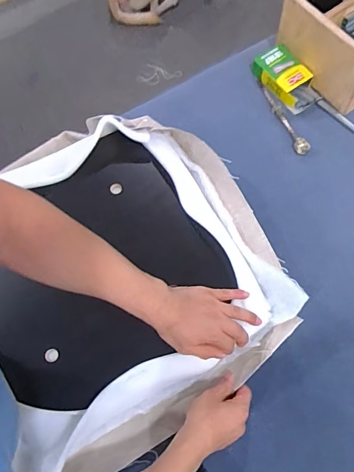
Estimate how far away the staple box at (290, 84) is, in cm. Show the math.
Edge pixels: (261, 54), (313, 103)
Real size ≈ 15.2 cm
Size in pixels = sqrt((313 - 261)^2 + (103 - 54)^2) = 71 px
Focal length ≈ 380 px
Distance from the camera = focal length * real size / size in pixels = 380 * 15.2 / 71 = 81.4 cm
